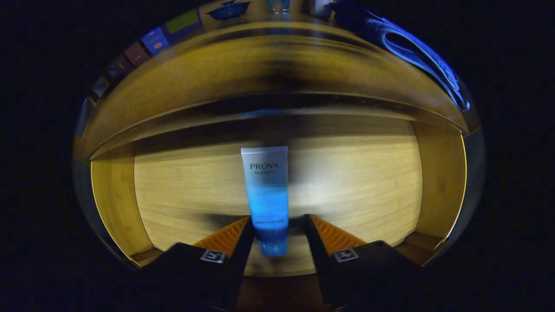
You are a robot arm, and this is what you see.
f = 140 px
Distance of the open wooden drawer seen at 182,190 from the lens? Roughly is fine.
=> 6 in
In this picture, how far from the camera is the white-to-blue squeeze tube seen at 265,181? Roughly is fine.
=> 4 in
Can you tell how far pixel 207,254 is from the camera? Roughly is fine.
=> 2 in
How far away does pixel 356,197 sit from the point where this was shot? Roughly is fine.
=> 6 in
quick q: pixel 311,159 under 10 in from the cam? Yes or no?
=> yes
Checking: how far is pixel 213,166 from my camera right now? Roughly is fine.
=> 6 in
